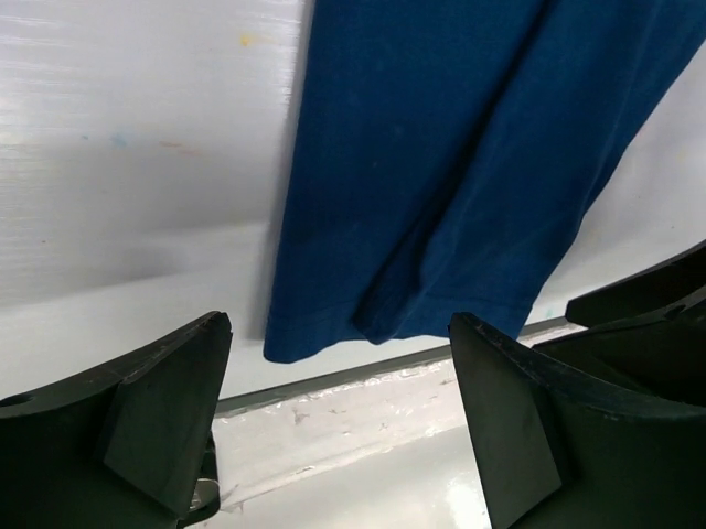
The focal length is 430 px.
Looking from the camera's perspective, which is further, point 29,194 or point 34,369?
point 34,369

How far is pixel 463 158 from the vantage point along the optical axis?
18.3 cm

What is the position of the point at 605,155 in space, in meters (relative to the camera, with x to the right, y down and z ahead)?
(0.124, -0.057, 0.213)

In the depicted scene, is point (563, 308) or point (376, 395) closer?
point (376, 395)

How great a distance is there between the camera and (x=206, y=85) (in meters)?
0.132

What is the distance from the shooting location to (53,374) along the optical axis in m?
0.166

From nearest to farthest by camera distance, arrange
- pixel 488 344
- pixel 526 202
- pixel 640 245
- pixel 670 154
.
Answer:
pixel 488 344
pixel 526 202
pixel 670 154
pixel 640 245

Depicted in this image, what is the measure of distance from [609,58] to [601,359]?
0.427 ft

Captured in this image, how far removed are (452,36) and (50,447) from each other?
159mm

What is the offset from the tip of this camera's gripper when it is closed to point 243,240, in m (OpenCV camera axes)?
(-0.038, -0.028, 0.019)

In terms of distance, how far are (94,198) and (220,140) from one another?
0.044 meters

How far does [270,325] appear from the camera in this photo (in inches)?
7.34

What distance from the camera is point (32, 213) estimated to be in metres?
0.132

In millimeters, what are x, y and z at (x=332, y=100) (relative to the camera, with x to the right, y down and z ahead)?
(-8, -57, 145)

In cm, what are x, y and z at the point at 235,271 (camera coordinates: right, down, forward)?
(-4.9, 0.0, 17.5)

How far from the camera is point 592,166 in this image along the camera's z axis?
20.8 cm

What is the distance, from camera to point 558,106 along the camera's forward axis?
18.2 centimetres

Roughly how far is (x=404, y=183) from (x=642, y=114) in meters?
0.135

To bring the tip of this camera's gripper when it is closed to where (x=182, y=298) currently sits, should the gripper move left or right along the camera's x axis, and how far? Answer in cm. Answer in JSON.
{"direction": "left", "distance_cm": 6.3}

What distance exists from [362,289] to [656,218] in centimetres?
22.4

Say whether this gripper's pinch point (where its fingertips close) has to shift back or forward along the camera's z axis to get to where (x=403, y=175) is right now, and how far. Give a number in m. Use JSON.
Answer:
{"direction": "forward", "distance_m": 0.024}

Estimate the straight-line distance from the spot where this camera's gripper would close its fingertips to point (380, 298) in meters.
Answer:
0.052

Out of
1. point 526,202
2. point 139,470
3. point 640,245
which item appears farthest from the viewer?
point 640,245

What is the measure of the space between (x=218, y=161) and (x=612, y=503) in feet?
0.455

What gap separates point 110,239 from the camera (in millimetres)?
146

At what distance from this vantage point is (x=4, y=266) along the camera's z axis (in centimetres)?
13.7
